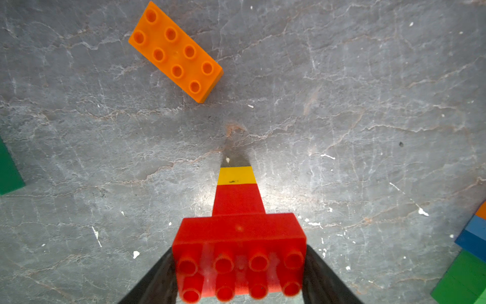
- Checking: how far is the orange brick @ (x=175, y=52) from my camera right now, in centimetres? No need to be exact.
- About 13 centimetres.
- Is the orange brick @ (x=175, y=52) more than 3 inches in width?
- No.
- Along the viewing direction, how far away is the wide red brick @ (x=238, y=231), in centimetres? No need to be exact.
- About 9 centimetres.
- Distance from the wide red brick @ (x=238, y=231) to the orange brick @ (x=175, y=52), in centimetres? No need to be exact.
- About 12 centimetres.
